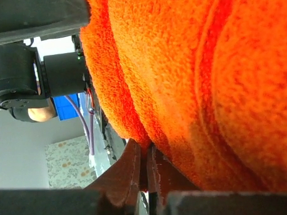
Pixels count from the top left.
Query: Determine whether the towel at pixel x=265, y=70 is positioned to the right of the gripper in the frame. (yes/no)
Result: Yes.
